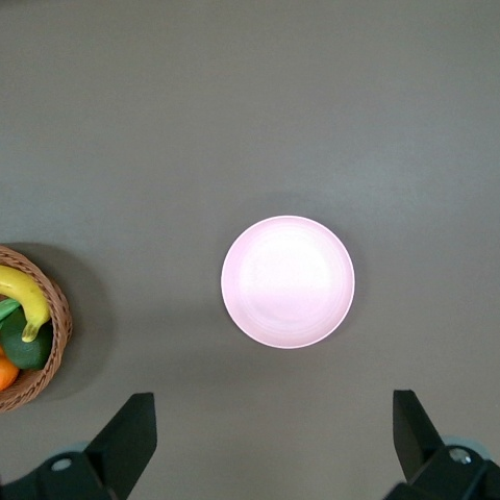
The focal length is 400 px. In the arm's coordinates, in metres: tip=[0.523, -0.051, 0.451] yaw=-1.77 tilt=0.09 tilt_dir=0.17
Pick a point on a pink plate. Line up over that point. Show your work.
Pink plate: at (289, 273)
Going straight down, the gripper lands at: (301, 281)
Error right in the image ≈ -0.019 m
Error up in the image ≈ 0.013 m
Image right, in the arm's axes = (cos(yaw), sin(yaw)) = (cos(-1.77), sin(-1.77)) = (-0.198, -0.980)
Image up, in the arm's axes = (-sin(yaw), cos(yaw)) = (0.980, -0.198)
Move = error right × image right + error up × image up = -0.019 × (-0.198, -0.980) + 0.013 × (0.980, -0.198) = (0.017, 0.016) m
Target = tip + move = (0.523, -0.051) + (0.017, 0.016) = (0.540, -0.035) m
Length of the move = √(0.017² + 0.016²) = 0.023 m
Lined up before the move (within 0.02 m)? 0.023 ≥ 0.02, so no
